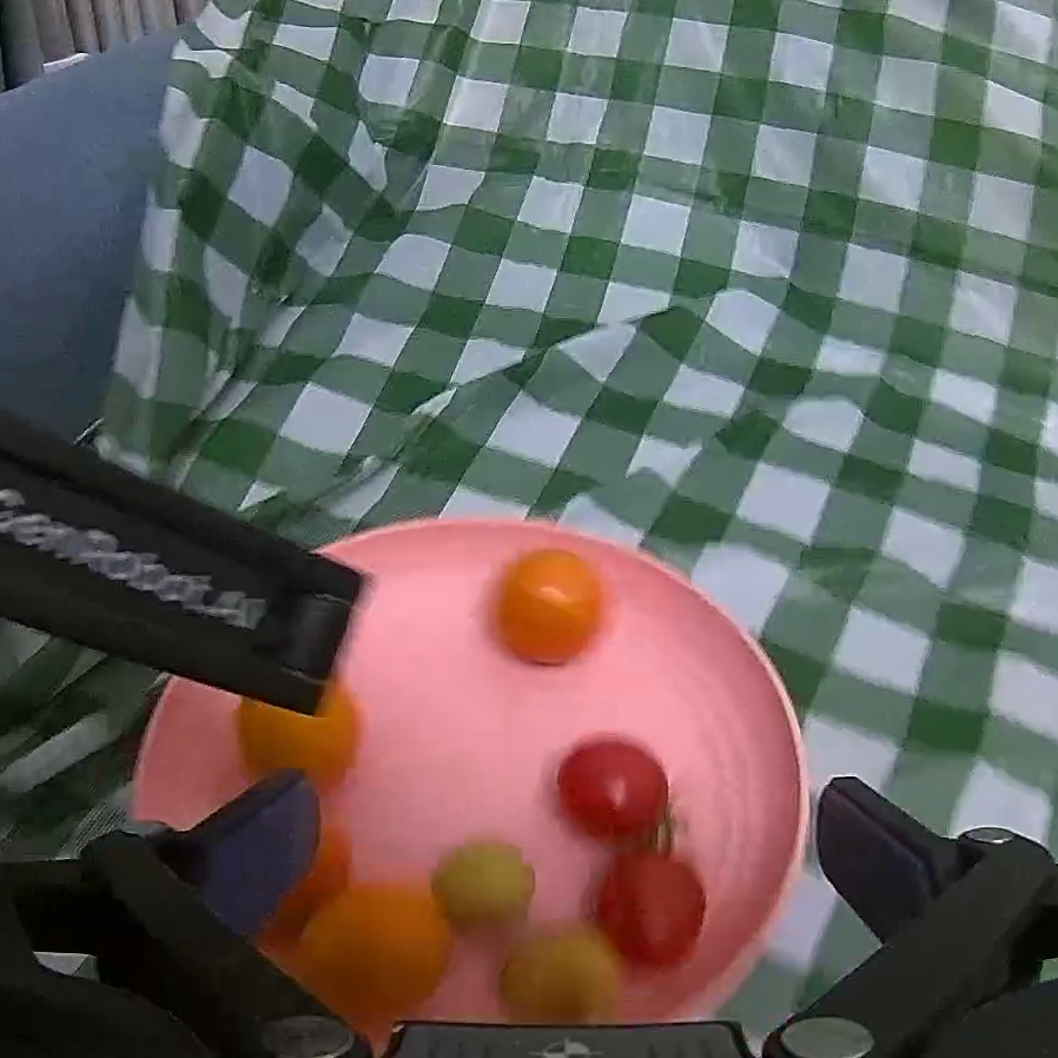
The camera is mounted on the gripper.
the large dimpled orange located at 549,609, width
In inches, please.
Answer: Around 1.4in.
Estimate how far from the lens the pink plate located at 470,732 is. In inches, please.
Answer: Around 10.9in.
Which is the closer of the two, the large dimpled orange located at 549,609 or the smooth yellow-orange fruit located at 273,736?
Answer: The smooth yellow-orange fruit.
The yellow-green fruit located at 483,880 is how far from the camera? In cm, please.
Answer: Around 22.6cm.
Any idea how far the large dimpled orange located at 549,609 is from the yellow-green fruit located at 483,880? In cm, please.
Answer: Around 9.2cm.
